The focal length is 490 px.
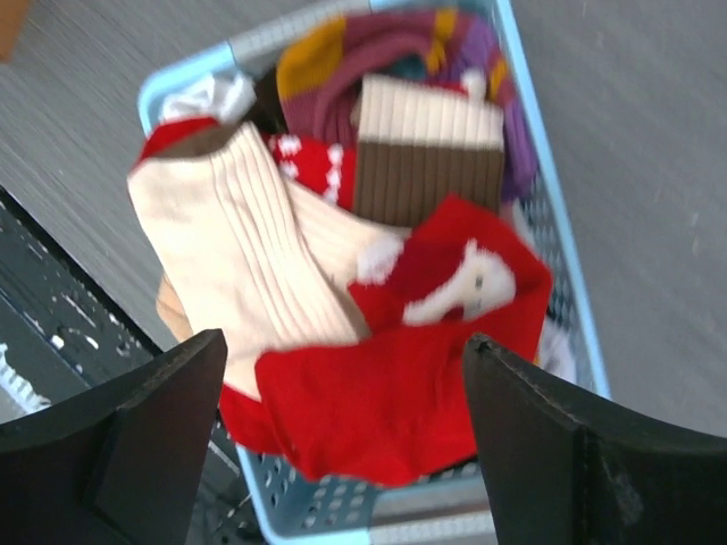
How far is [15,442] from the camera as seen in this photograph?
0.06 metres

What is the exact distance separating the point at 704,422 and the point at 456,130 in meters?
0.26

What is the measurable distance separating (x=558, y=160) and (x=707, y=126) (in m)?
0.09

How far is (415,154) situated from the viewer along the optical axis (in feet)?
0.82

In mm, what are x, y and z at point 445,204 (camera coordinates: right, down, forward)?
(38, -31, 228)

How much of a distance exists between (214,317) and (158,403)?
0.16 m

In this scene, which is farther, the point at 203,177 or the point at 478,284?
the point at 203,177

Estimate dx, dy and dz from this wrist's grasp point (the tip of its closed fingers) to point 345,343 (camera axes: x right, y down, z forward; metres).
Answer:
(-0.001, 0.015, 0.092)

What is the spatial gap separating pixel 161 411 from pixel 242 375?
6.73 inches

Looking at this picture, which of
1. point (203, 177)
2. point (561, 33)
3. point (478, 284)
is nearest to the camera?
point (478, 284)

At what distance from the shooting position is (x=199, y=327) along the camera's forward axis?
24.9 cm

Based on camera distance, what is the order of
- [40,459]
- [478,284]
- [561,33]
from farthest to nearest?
[561,33] → [478,284] → [40,459]

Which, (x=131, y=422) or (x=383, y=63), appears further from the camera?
(x=383, y=63)

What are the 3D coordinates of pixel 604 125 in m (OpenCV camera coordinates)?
(0.153, -0.093, 0.315)

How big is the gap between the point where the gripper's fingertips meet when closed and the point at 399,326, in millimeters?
87

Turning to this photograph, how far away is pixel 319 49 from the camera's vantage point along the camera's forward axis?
0.26 metres

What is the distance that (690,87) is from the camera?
0.30 meters

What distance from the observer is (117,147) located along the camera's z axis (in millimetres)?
377

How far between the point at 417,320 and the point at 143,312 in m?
0.26

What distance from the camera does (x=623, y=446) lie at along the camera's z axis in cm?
6.3

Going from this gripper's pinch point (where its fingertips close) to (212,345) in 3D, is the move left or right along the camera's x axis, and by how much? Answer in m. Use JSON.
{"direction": "left", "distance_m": 0.034}

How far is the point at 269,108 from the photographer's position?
0.28 metres

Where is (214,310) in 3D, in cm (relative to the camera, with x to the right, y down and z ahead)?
(-7.7, 2.0, 25.0)

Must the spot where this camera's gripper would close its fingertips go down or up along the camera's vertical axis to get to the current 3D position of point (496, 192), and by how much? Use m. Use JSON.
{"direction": "up", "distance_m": 0.059}

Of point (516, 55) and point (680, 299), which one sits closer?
point (516, 55)

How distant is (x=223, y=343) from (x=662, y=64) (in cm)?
31.4

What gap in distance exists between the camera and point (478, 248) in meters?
0.23
